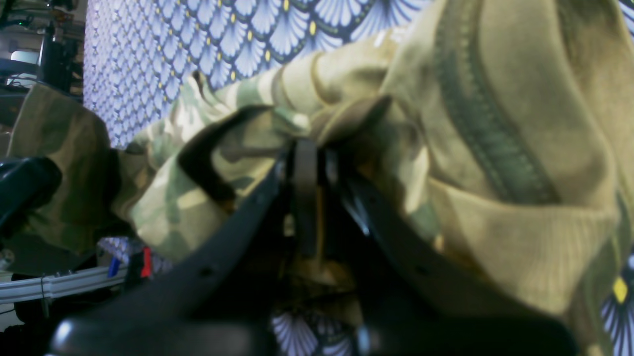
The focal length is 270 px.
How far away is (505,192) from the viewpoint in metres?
0.08

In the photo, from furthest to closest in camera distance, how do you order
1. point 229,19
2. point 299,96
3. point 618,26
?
point 229,19
point 299,96
point 618,26

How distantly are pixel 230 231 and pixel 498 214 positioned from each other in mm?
74

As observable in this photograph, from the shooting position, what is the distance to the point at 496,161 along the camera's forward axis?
3.06 inches

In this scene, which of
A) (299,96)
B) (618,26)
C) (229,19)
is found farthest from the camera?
(229,19)

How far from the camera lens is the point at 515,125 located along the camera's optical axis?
2.86 inches

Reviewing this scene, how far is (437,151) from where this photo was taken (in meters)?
0.09

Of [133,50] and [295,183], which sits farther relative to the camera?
[133,50]

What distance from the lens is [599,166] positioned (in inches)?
2.57

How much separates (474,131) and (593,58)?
30mm

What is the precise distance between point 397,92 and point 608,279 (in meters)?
0.08

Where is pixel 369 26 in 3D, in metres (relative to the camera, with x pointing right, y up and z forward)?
(0.021, 0.062, 0.111)

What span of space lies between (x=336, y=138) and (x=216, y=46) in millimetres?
153

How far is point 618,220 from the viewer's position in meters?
0.07

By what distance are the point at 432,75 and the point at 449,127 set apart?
1.7 cm

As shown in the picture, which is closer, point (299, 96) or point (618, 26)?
point (618, 26)

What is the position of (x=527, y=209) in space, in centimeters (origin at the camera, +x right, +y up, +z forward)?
(5.8, -0.9, 7.4)

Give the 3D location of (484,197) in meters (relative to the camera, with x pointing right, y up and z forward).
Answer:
(0.049, -0.005, 0.079)

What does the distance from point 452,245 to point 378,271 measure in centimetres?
2.6

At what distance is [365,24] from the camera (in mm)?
113

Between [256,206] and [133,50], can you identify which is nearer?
[256,206]

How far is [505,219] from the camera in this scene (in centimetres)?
7.6

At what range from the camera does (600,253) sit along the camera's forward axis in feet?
0.22
